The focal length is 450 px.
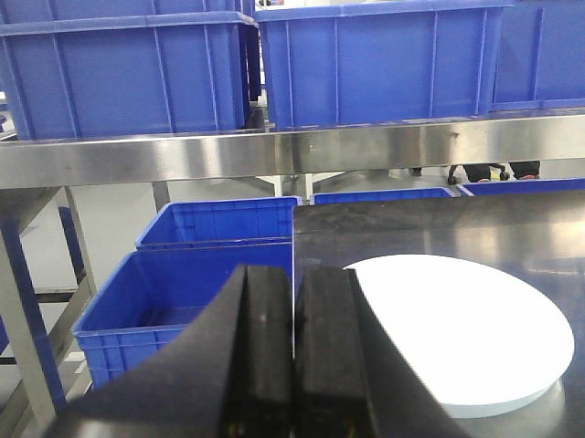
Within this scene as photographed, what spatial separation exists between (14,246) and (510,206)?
725 mm

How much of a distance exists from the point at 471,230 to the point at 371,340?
1.605ft

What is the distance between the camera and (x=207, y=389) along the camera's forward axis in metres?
0.065

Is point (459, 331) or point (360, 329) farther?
point (459, 331)

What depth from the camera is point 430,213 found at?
22.88 inches

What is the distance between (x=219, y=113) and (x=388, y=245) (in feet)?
0.990

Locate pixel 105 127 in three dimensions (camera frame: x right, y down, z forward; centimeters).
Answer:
(-25.0, -10.3, 64.6)

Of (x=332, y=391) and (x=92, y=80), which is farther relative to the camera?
(x=92, y=80)

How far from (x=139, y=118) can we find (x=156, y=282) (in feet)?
1.981

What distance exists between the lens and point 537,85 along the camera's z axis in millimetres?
713

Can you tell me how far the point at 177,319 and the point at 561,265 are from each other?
888mm

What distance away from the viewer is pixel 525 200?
0.604 metres

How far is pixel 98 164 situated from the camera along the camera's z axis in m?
0.612

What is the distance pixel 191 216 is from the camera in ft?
4.772

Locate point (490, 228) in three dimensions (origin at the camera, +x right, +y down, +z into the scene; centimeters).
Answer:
(24.4, 3.4, 52.9)

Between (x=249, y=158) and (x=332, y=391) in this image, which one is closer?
(x=332, y=391)

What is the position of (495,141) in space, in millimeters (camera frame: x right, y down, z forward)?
(279, -75, 589)

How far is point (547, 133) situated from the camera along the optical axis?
584 mm

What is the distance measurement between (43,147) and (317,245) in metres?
0.388

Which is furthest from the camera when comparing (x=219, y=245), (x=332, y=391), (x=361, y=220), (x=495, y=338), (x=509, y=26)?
(x=219, y=245)

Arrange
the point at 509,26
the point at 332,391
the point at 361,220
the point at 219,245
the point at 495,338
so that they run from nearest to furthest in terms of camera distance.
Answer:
the point at 332,391
the point at 495,338
the point at 361,220
the point at 509,26
the point at 219,245

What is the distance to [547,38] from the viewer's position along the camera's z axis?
0.694 m

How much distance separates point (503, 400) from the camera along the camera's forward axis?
10.35 inches
